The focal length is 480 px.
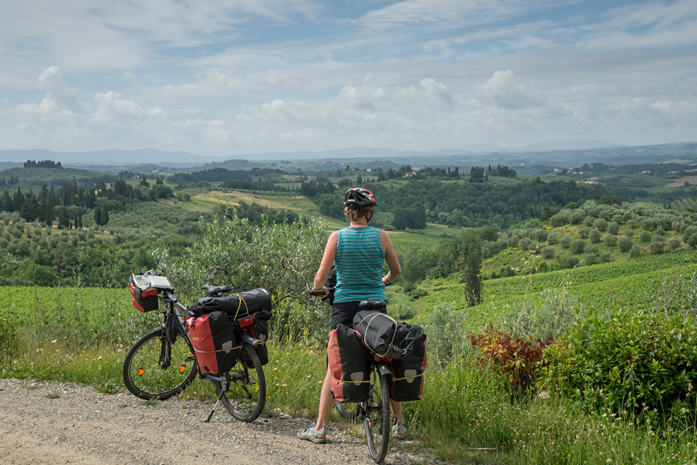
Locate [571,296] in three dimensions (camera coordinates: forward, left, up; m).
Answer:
(11.85, -5.52, -1.58)

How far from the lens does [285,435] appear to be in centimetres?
428

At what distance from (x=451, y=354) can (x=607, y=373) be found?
99.9 inches

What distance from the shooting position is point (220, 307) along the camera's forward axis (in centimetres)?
448

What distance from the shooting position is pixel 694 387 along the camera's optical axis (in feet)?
12.7

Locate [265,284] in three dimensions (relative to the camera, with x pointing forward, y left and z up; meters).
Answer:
(9.86, 1.70, -1.07)

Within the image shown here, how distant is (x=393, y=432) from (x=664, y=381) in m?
2.24

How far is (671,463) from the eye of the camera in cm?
324

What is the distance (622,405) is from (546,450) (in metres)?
0.94

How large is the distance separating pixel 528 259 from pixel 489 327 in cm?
147

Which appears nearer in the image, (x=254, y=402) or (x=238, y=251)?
(x=254, y=402)

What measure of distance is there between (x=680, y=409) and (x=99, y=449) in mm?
4665

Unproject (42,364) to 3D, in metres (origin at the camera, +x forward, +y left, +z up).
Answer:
(5.96, 3.79, -1.63)

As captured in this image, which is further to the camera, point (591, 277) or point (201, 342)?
point (591, 277)

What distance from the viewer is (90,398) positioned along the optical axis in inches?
202

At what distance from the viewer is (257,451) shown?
155 inches

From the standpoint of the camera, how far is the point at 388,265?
171 inches

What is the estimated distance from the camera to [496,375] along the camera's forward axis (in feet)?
15.6

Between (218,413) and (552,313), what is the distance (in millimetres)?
8863

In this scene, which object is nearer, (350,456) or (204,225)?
(350,456)

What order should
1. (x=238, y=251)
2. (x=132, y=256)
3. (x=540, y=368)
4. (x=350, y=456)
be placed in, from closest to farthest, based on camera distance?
(x=350, y=456) → (x=540, y=368) → (x=238, y=251) → (x=132, y=256)

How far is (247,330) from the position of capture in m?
4.64

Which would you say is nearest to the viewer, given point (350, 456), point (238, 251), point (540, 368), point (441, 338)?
point (350, 456)
